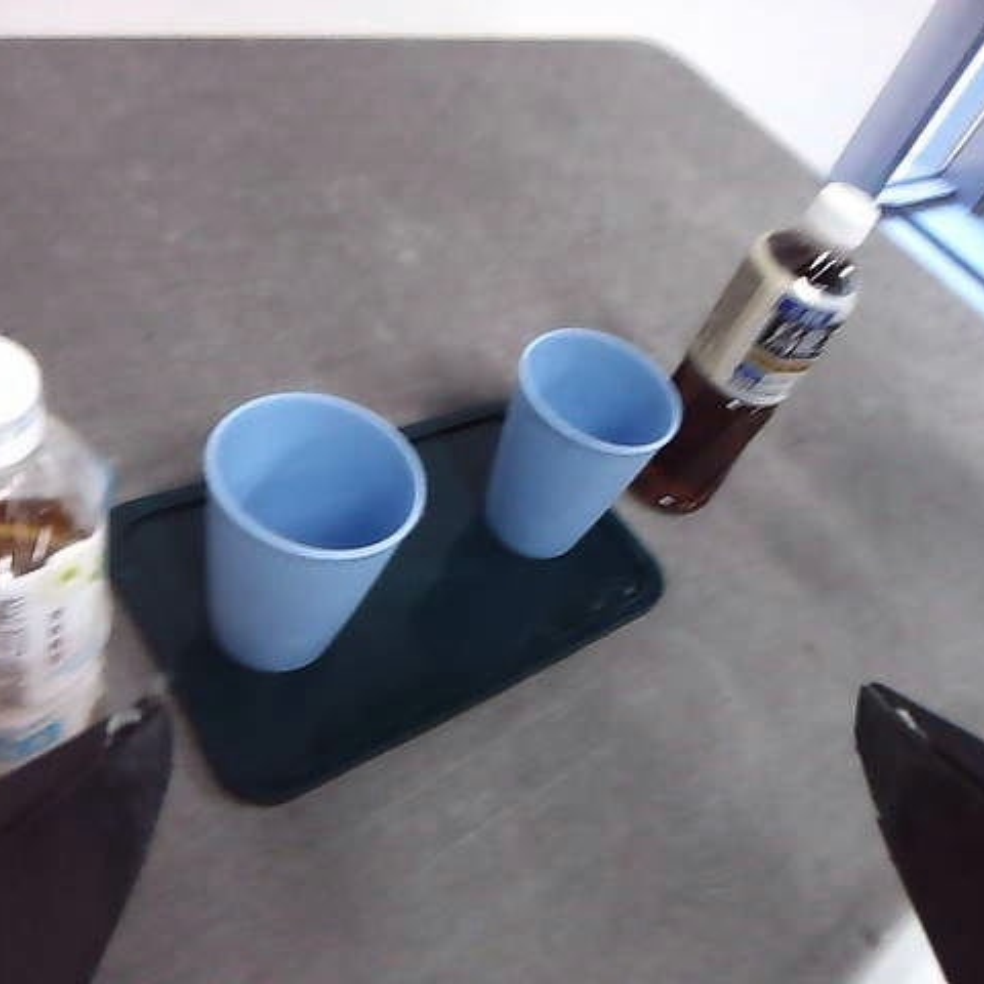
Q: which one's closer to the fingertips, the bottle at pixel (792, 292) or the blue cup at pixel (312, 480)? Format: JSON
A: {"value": "blue cup"}
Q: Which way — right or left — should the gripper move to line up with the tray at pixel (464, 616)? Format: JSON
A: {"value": "left"}
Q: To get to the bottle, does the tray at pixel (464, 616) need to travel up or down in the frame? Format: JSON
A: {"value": "up"}
